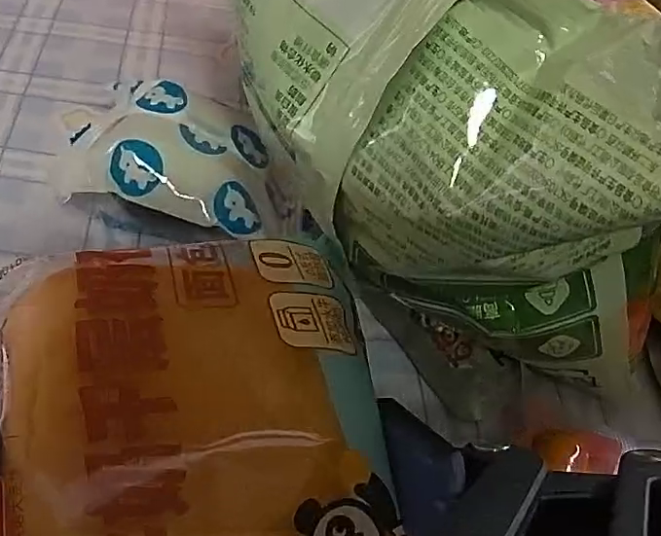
Is the surface at 154,323 less than 200 millimetres out from the lens?
yes
How far back from the lens is the surface at 565,14? Answer in millimeters.
117 millimetres
Need the farther of the surface at 61,332 and the surface at 195,110 from the camera.
the surface at 195,110
